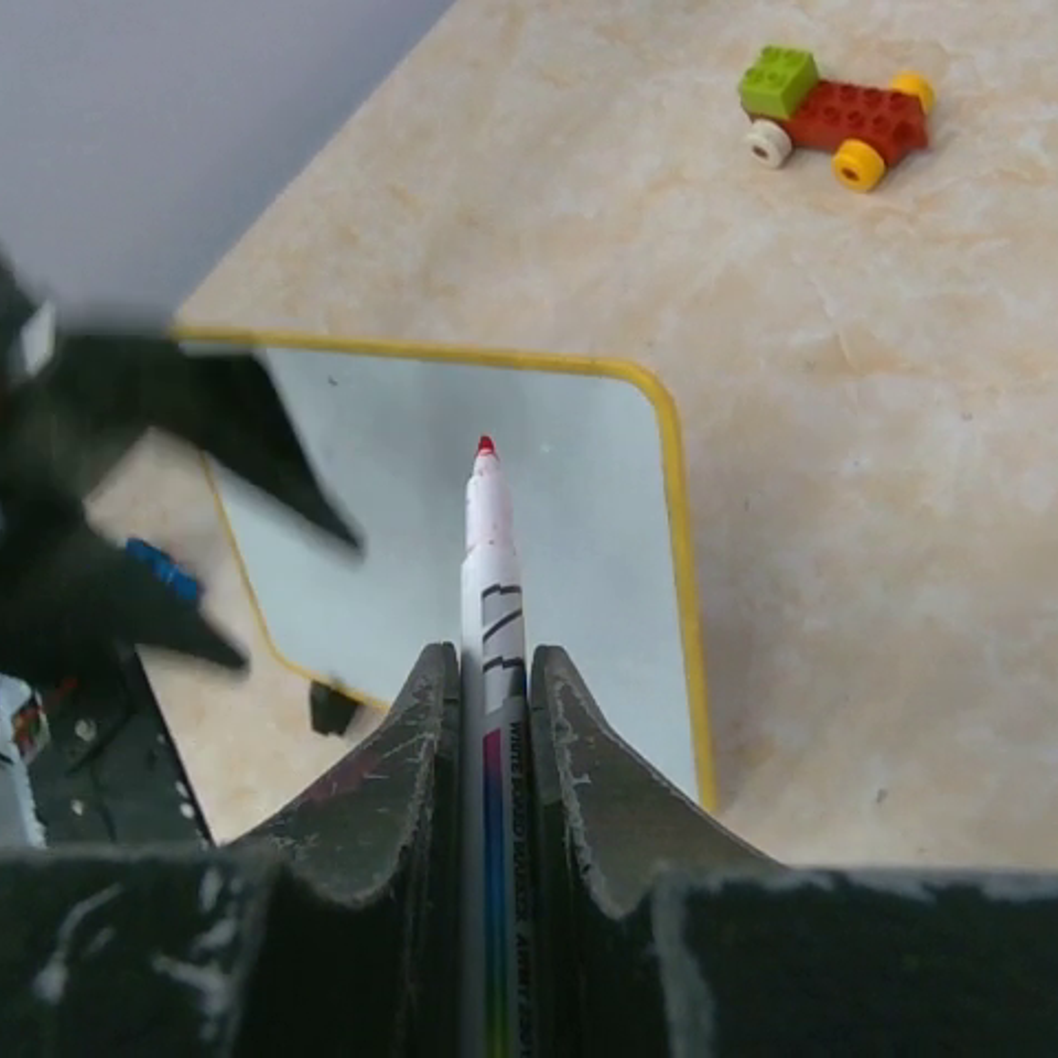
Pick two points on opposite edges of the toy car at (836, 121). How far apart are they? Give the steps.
Real span ≈ 10.8 cm
Edges: (740, 103), (926, 139)
Span in the image = √((926 - 740)² + (139 - 103)²) = 189 px
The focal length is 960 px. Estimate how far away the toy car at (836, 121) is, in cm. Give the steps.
Distance = focal length × real span / span in the image = 960 × 10.8 / 189 = 54.9 cm
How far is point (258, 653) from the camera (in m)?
0.625
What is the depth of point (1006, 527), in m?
0.417
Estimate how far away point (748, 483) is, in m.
0.492
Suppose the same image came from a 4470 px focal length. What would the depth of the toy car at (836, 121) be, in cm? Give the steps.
Distance = focal length × real span / span in the image = 4470 × 10.8 / 189 = 255.4 cm
